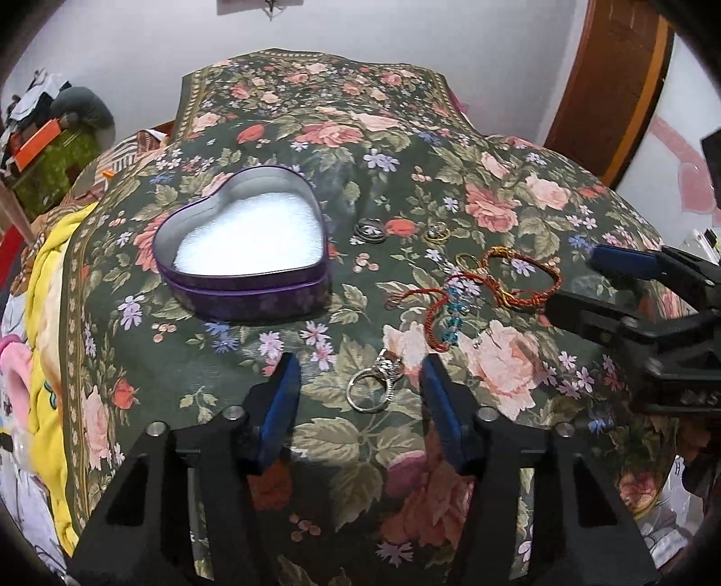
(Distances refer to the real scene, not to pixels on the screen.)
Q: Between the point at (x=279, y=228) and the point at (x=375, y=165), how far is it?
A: approx 4.2 inches
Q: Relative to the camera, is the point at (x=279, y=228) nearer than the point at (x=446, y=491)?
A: No
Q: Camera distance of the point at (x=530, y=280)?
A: 6.9 inches from the camera.
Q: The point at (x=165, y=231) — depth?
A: Its depth is about 4.9 inches.
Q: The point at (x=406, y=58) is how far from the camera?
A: The point at (x=406, y=58) sits about 44.4 inches away.
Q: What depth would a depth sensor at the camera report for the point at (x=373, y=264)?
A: Around 6.4 inches.
